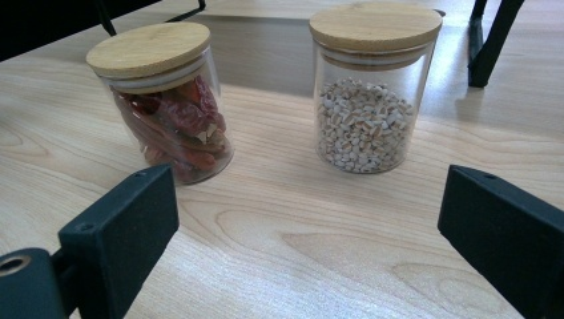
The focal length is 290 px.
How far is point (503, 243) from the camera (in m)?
0.070
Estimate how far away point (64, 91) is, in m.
0.334
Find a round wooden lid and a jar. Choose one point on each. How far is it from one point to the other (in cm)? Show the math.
Round wooden lid: pixel (156, 48), depth ≈ 16.0 cm
Jar: pixel (374, 36), depth ≈ 14.2 cm
Difference across the image ≈ 11.5 cm
Depth difference = 16.0 − 14.2 = 1.8 cm
Straight-line distance = √(difference across the image² + depth difference²) = √(11.5² + 1.8²) = 11.6 cm
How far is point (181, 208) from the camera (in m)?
0.188
